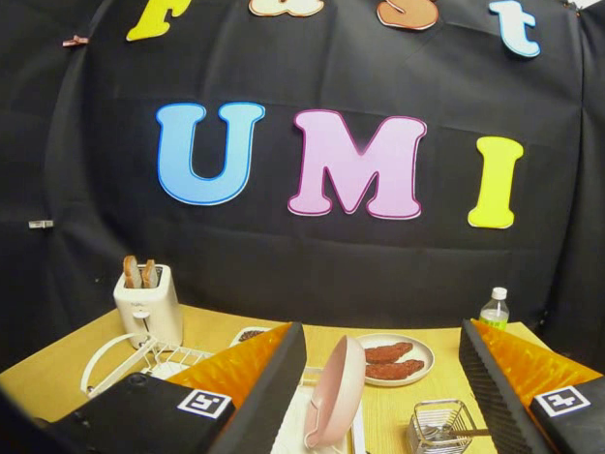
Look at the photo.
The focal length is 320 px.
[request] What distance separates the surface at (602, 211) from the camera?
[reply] 65.5 cm
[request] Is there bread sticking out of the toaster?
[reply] Yes, there is
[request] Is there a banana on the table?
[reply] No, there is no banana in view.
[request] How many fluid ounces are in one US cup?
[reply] 8 fluid ounces
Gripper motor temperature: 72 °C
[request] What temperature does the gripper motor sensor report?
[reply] The gripper motor sensor reports 72 °C.
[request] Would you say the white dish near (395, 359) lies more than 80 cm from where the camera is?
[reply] No
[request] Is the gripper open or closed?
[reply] Open
